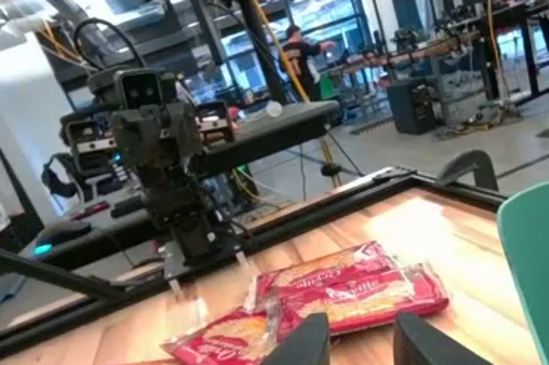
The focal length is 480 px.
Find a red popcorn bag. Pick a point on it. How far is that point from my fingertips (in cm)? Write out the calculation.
Where the fingertips would meet: pixel (367, 328), depth: about 10.9 cm
Red popcorn bag: pixel (361, 260), depth: about 57.1 cm
Ahead = object depth - fingertip depth = 57.1 - 10.9 = 46.2 cm
Right of the fingertips: about 3.8 cm
Down from the fingertips: about -0.2 cm
Distance = sqrt(ahead^2 + right^2 + down^2) = sqrt(46.2^2 + 3.8^2 + (-0.2)^2) = 46.4 cm
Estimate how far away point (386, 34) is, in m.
5.094
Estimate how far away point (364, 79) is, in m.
5.267
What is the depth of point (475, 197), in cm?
64.9
